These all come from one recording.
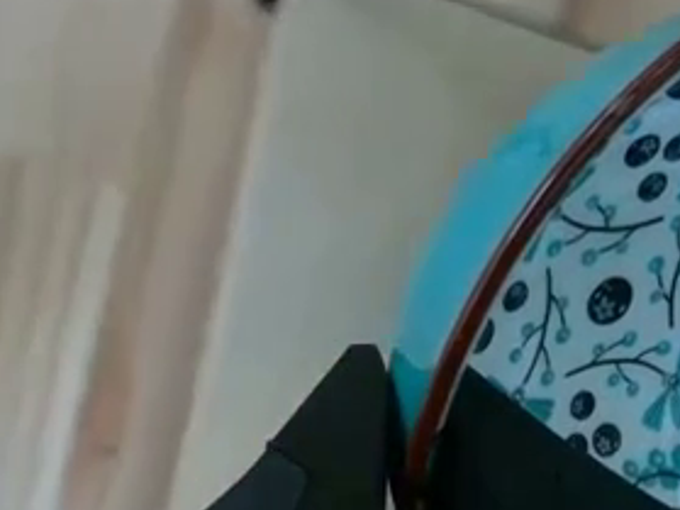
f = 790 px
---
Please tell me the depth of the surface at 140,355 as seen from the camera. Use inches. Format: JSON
{"value_in": 9.5}
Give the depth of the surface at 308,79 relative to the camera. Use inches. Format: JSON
{"value_in": 7.9}
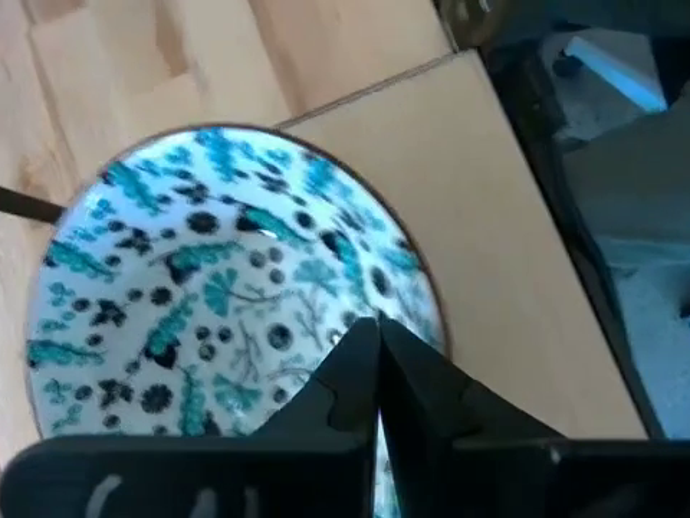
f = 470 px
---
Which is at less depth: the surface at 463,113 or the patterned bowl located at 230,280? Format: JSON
{"value": "patterned bowl located at 230,280"}
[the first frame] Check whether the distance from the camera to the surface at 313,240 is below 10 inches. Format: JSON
{"value": true}
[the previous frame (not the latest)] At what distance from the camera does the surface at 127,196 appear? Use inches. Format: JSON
{"value_in": 9.2}
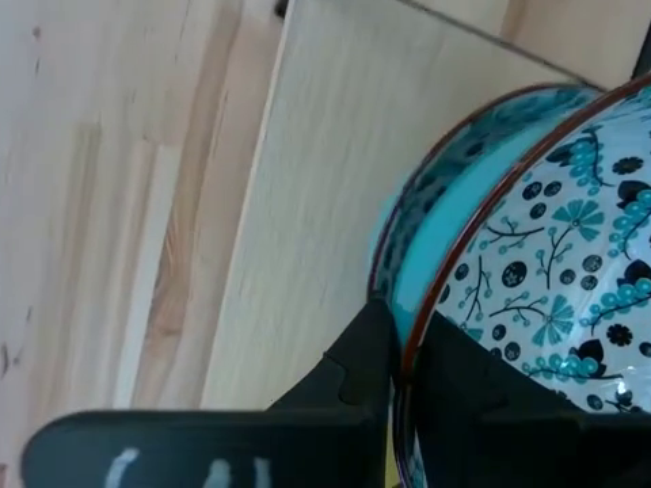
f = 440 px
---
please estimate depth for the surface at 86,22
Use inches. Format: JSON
{"value_in": 6.6}
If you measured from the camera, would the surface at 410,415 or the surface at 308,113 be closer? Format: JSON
{"value": "surface at 410,415"}
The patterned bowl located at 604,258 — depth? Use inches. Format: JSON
{"value_in": 5.2}
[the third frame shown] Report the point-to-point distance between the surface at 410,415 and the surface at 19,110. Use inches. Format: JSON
{"value_in": 6.9}
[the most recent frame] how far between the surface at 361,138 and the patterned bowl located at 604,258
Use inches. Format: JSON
{"value_in": 3.5}
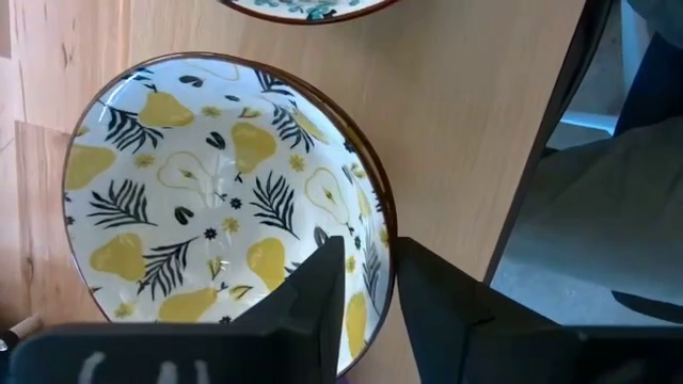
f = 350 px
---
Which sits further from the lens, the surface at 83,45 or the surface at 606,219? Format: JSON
{"value": "surface at 606,219"}
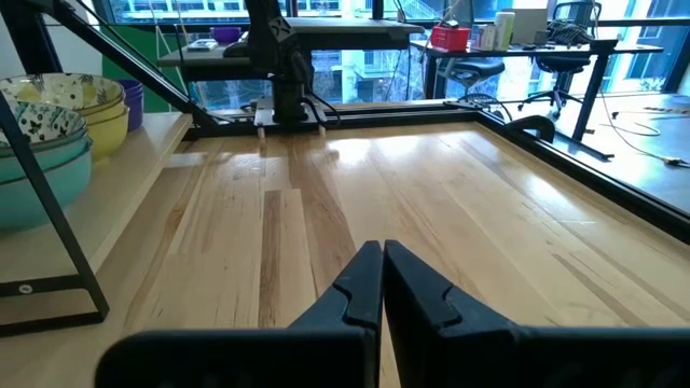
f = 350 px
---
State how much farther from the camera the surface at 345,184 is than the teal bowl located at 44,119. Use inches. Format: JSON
{"value_in": 5.7}
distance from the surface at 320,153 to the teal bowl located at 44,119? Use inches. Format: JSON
{"value_in": 12.9}
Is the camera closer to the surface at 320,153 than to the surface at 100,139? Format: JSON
{"value": false}
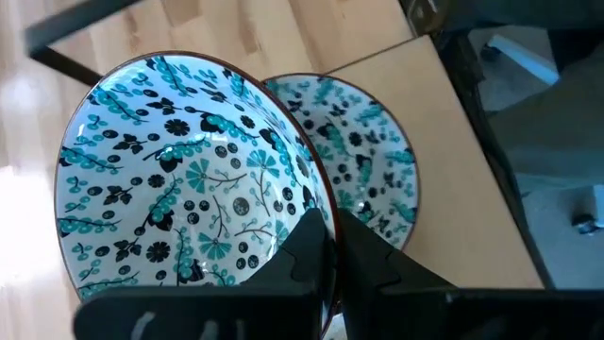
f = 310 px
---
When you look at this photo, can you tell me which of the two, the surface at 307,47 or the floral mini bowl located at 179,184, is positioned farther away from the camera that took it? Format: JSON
{"value": "surface at 307,47"}
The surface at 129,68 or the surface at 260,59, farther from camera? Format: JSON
{"value": "surface at 260,59"}
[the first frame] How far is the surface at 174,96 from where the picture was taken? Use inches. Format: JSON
{"value_in": 9.2}
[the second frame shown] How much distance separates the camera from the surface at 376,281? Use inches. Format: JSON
{"value_in": 5.4}
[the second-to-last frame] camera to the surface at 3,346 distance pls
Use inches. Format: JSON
{"value_in": 9.4}
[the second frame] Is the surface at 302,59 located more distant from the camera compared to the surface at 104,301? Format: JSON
{"value": true}
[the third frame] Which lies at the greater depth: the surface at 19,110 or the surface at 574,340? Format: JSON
{"value": "surface at 19,110"}
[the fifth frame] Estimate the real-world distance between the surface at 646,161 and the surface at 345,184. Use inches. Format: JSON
{"value_in": 126.7}
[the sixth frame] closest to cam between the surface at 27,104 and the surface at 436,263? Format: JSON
{"value": "surface at 436,263"}
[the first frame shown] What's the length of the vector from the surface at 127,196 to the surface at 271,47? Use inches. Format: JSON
{"value_in": 2.5}
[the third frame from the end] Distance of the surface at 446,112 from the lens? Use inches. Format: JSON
{"value_in": 6.3}
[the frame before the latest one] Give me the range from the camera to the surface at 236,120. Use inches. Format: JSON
{"value_in": 24.5}
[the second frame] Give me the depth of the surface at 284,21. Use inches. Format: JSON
{"value_in": 9.6}
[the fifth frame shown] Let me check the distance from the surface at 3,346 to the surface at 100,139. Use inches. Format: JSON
{"value_in": 8.1}
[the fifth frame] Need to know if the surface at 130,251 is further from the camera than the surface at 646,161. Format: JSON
{"value": false}
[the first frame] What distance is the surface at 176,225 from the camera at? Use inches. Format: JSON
{"value_in": 9.5}
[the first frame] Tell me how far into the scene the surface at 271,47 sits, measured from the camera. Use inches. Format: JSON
{"value_in": 9.5}
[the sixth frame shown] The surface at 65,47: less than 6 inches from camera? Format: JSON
{"value": false}
